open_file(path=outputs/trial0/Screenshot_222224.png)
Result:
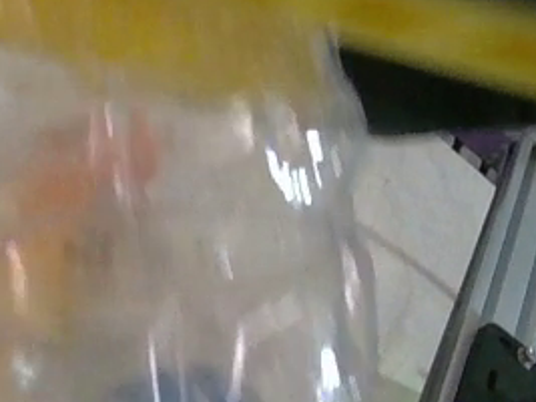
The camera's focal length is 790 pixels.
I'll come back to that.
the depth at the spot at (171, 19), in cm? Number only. 11.4
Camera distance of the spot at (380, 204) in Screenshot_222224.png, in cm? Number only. 55.2
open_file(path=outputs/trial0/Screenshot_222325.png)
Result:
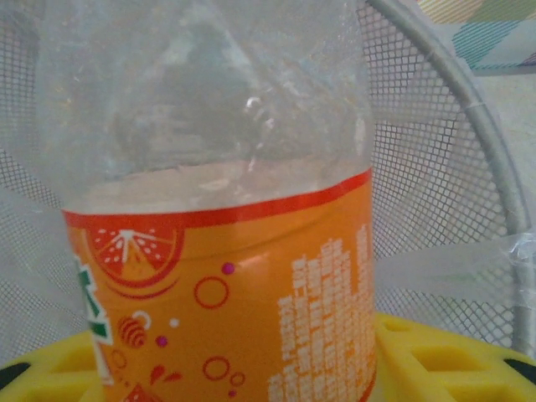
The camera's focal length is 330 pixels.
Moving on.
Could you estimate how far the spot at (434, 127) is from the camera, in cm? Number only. 14.3
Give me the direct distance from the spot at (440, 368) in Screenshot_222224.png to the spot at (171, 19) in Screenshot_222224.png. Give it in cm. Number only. 42.9
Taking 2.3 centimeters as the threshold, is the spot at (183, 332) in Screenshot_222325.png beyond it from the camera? yes
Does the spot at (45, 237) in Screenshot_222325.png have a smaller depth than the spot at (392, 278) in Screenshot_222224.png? yes
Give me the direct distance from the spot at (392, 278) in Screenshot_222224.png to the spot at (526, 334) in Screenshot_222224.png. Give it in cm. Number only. 11.9
